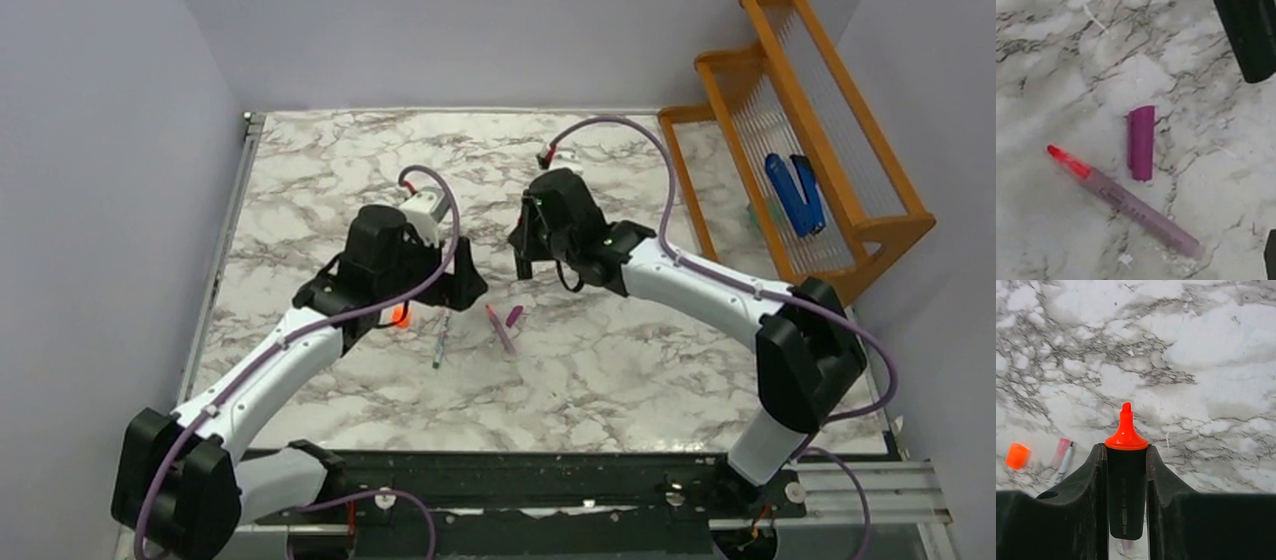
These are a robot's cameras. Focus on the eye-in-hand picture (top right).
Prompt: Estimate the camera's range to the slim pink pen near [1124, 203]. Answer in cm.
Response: 29.5

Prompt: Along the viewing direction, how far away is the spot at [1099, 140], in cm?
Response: 30.5

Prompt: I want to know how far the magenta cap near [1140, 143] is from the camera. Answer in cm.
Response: 30.4

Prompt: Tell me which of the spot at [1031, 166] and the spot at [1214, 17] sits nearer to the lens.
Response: spot at [1031, 166]

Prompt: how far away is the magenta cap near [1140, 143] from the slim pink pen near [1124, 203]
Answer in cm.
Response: 3.5

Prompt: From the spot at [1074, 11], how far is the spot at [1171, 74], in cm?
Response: 6.6

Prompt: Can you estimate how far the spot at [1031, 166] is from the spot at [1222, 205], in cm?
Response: 11.7

